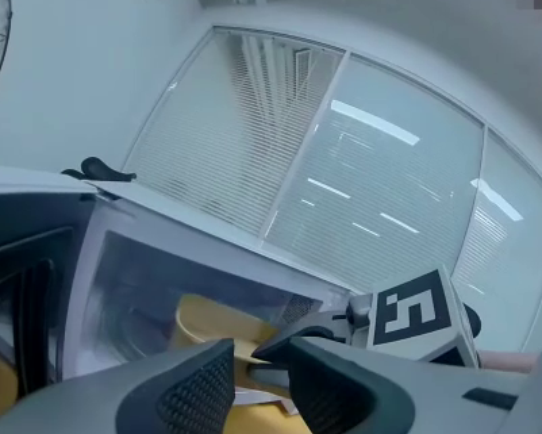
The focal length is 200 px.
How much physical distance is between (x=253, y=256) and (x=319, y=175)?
93.5cm

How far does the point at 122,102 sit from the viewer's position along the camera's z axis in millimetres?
1095

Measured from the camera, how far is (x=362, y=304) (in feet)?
0.494

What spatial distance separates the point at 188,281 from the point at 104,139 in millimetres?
1282

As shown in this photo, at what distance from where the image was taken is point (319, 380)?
0.064 metres

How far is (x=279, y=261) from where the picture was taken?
0.729 feet

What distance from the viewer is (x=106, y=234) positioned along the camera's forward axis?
139mm

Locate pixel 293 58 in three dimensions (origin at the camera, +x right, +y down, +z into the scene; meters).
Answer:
(0.163, -1.070, 1.216)

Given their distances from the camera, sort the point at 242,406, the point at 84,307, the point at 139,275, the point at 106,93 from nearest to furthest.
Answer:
the point at 84,307 → the point at 242,406 → the point at 139,275 → the point at 106,93

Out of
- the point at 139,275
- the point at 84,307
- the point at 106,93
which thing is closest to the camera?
the point at 84,307

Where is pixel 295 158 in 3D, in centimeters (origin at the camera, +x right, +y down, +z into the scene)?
(13.1, -31.3, 108.5)

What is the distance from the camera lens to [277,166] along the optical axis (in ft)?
3.604

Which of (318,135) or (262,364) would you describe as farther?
(318,135)

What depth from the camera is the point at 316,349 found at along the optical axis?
0.077 m

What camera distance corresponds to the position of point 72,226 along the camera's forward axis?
0.317 feet

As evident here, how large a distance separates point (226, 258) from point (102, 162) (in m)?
1.246

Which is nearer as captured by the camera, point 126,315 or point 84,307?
point 84,307

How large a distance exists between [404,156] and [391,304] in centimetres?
119.8

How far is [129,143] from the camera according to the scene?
121.6cm

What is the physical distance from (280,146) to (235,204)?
0.405 metres

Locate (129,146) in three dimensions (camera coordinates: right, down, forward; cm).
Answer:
(-97.7, -51.5, 122.3)

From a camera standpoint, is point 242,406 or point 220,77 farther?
point 220,77

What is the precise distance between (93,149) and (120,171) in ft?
0.780
